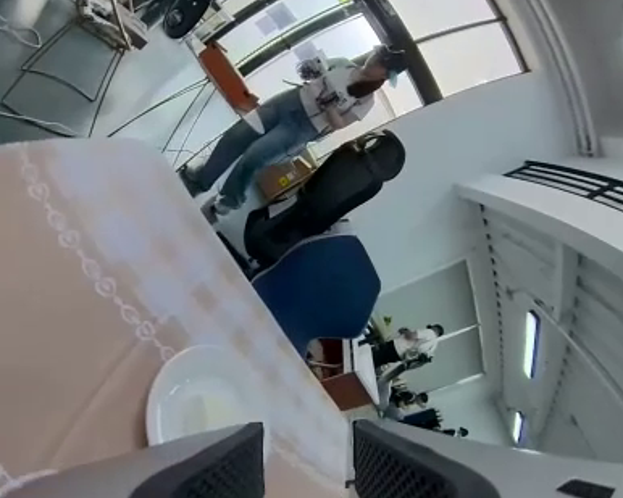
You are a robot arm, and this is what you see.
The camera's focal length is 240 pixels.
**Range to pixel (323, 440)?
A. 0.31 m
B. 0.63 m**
A

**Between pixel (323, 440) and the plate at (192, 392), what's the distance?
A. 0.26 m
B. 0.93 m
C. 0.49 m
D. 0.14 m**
A

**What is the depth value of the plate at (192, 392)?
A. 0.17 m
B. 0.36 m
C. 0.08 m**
A

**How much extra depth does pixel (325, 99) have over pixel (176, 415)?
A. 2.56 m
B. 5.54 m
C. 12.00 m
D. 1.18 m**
D

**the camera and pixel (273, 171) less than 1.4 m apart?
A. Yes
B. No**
B

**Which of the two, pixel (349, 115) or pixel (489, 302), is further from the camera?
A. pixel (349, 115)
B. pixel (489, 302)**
B

